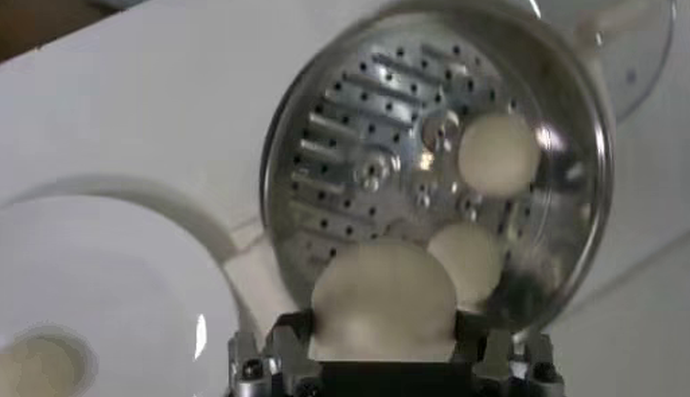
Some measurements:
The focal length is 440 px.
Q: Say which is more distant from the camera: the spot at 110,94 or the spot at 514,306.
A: spot at 110,94
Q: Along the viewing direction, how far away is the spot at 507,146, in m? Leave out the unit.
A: 0.376
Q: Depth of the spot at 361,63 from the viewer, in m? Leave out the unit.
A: 0.374
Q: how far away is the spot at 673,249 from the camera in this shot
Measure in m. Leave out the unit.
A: 0.666
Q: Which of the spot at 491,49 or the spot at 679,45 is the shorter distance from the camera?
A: spot at 491,49
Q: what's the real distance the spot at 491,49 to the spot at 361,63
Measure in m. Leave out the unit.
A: 0.120
